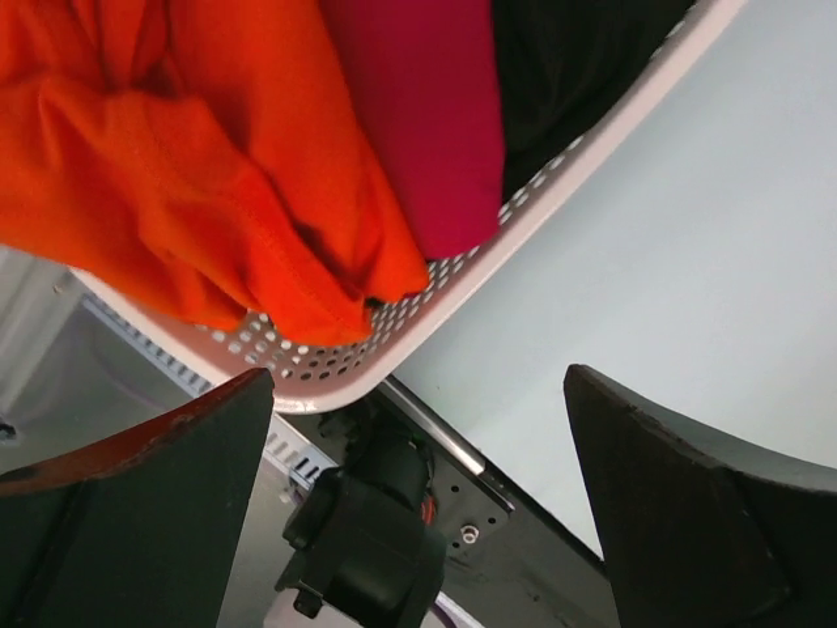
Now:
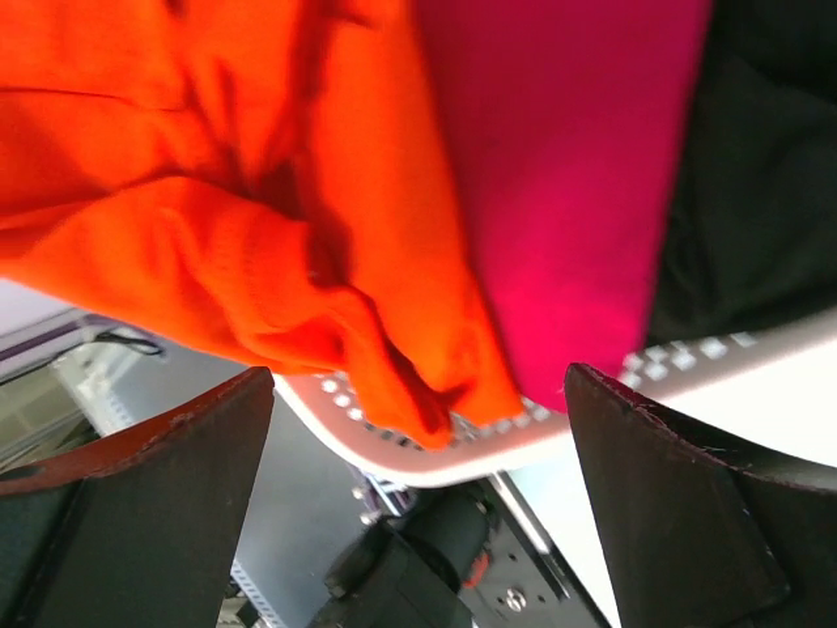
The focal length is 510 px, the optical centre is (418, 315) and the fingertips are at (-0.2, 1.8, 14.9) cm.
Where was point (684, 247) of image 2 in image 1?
[513, 57]
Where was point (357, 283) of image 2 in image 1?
[256, 152]
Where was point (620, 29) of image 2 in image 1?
out of view
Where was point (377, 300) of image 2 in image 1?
[276, 172]
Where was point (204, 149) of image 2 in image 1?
[74, 45]
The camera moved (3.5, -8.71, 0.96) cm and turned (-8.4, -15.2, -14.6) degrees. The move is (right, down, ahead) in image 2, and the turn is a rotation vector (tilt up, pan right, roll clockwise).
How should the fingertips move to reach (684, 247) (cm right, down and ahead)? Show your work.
In image 1: (513, 57)
Lens distortion: small
With the camera's turn undone = (513, 57) rotated by (8.4, 15.2, 14.6) degrees = (770, -23)
Shift in y = -23 − 247 = -270 px
Pixels from centre = -23 − 315 = -338 px
Depth = (focal length × move down − pixels from centre × move ahead) ÷ shift = (510 × (-8.71) − (-338) × 0.96) ÷ (-270) = (-4442.1 − (-324.48)) ÷ (-270) = -4117.62 ÷ (-270) = 15.3 cm
Right of the camera = (x − centre x) × depth ÷ focal length = (684 − 418) × 15.3 ÷ 510 = 8.0 cm
Down from the camera = (y − centre y) × depth ÷ focal length = (247 − 315) × 15.3 ÷ 510 = -2.0 cm
From the fingertips = (right, down, depth) − fingertips = (8.0, -2.0, 15.3) − (-0.2, 1.8, 14.9) = (8.2, -3.8, 0.4) cm
Between the fingers? no
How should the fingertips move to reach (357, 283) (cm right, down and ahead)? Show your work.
In image 1: (256, 152)
Lens distortion: small
With the camera's turn undone = (256, 152) rotated by (8.4, 15.2, 14.6) degrees = (446, 53)
Shift in y = 53 − 283 = -230 px
Pixels from centre = 53 − 315 = -262 px
Depth = (focal length × move down − pixels from centre × move ahead) ÷ shift = (510 × (-8.71) − (-262) × 0.96) ÷ (-230) = (-4442.1 − (-251.52)) ÷ (-230) = -4190.58 ÷ (-230) = 18.2 cm
Right of the camera = (x − centre x) × depth ÷ focal length = (357 − 418) × 18.2 ÷ 510 = -2.2 cm
Down from the camera = (y − centre y) × depth ÷ focal length = (283 − 315) × 18.2 ÷ 510 = -1.1 cm
From the fingertips = (right, down, depth) − fingertips = (-2.2, -1.1, 18.2) − (-0.2, 1.8, 14.9) = (-2.0, -2.9, 3.3) cm
Between the fingers? no
